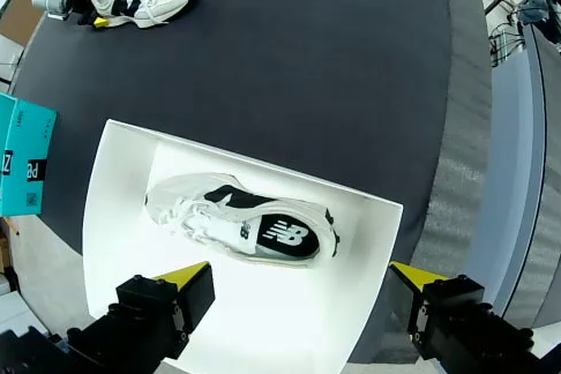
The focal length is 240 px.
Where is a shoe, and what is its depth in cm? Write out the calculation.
Pixel: (209, 208)
Edge pixels: (230, 254), (251, 192)
Apparent size = sqrt((251 - 230)**2 + (254 - 192)**2) = 65 px
Actual size ~ 8.4 cm
Distance from the camera = focal length * actual size / apparent size = 240 * 8.4 / 65 = 31.0 cm
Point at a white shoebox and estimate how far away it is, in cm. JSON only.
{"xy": [276, 336], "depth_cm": 36.2}
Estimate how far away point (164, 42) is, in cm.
38.7
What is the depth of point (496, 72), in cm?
40.8
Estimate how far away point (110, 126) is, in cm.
24.6
